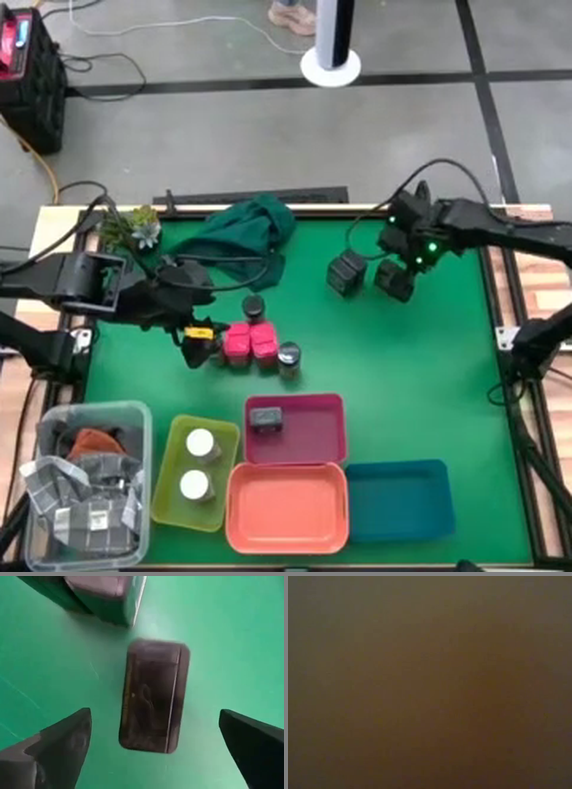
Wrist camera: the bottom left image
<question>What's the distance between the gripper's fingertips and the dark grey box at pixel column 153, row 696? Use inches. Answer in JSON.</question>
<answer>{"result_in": 0.7}</answer>
